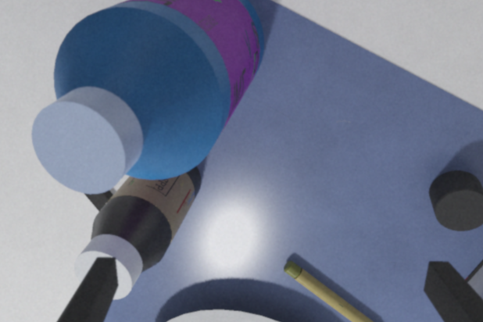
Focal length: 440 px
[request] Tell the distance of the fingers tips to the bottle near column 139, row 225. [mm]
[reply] around 113mm
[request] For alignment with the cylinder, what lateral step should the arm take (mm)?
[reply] right: 107mm
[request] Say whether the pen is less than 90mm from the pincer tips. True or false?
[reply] false
